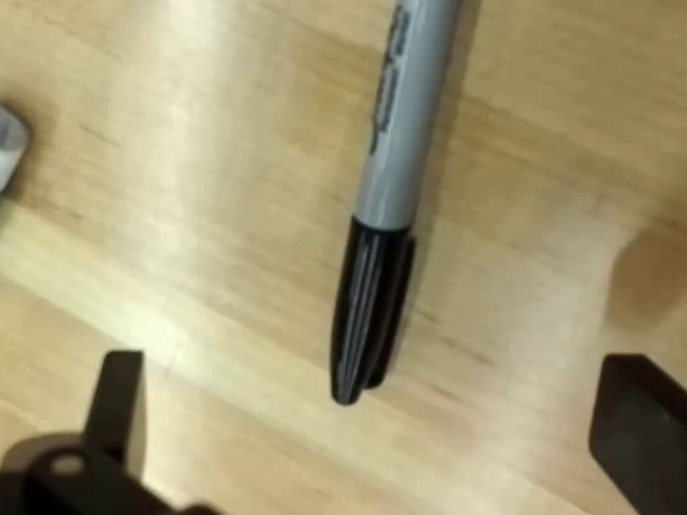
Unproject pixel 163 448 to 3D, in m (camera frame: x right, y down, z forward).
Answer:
(-0.054, 0.058, 0.240)

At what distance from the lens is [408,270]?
185 millimetres

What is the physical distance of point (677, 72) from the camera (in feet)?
0.510

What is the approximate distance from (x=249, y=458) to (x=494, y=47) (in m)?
0.130

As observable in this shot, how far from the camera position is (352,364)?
0.188m

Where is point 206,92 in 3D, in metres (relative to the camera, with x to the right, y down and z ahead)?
(-0.031, -0.037, 0.183)

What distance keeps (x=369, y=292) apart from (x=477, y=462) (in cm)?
5.8

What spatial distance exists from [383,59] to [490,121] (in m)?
0.025

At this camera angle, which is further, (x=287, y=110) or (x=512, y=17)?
(x=287, y=110)

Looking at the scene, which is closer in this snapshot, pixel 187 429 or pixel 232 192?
pixel 232 192

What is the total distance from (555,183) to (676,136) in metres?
0.022

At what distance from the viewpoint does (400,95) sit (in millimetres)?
159

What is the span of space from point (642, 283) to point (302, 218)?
0.236 feet

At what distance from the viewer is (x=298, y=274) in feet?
0.649

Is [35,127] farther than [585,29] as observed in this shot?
Yes

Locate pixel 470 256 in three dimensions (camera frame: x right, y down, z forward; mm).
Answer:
(27, 0, 182)

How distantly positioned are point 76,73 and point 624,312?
0.133m

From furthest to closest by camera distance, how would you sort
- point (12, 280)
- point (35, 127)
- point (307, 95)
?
point (12, 280) → point (35, 127) → point (307, 95)

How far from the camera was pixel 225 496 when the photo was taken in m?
0.240

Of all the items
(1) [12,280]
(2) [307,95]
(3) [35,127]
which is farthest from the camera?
(1) [12,280]

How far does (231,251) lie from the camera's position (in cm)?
20.1

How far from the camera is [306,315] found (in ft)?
0.664

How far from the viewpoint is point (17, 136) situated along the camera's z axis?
198 mm
